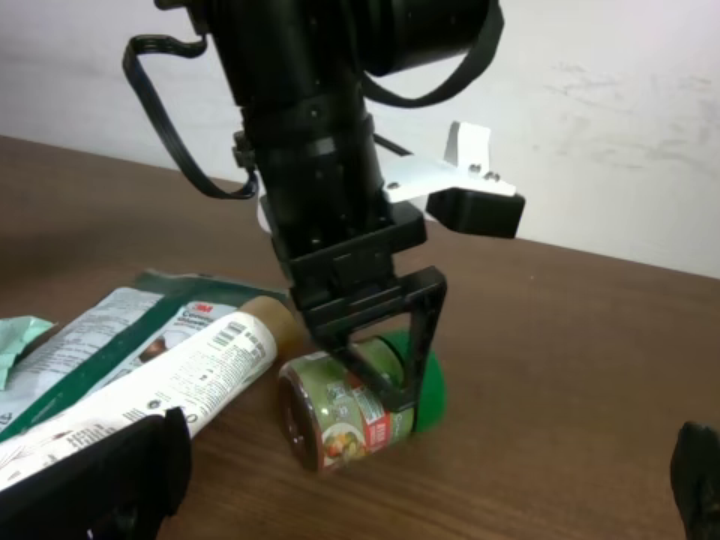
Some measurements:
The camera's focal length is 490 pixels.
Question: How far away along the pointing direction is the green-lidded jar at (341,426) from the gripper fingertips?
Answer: Around 5.2 in forward.

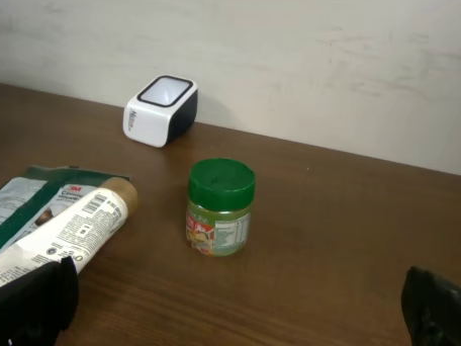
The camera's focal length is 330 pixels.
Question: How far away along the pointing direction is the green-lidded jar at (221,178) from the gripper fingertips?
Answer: Around 8.3 in forward.

